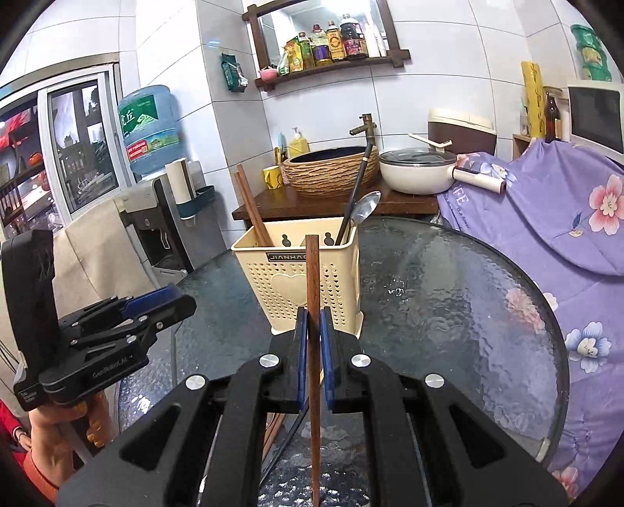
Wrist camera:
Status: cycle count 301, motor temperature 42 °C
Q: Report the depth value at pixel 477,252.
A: 41 centimeters
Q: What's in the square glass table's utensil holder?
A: The table is round; the holder has chopsticks and a spoon
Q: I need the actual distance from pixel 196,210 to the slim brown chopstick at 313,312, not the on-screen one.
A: 89 centimeters
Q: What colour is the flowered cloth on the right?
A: Purple
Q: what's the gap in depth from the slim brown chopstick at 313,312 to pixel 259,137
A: 99 centimeters
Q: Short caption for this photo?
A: Gripper holding a chopstick near a utensil holder
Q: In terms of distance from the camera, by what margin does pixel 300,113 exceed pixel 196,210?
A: 22 centimeters
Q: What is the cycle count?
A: The cycle count is 301.
